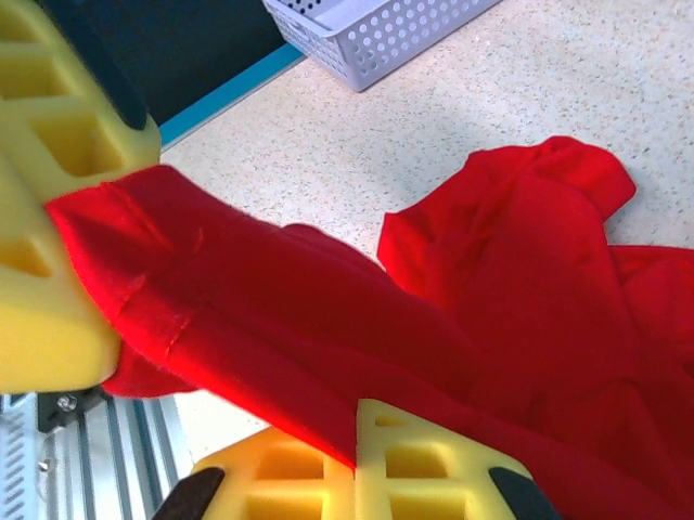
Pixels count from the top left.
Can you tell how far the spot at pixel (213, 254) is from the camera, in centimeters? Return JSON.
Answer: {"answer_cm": 6.7}
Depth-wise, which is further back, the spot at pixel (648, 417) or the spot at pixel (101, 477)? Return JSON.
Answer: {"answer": "spot at pixel (101, 477)"}
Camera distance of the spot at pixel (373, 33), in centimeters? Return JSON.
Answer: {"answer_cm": 46.2}
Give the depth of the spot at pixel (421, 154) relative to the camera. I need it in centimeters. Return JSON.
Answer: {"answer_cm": 41.8}
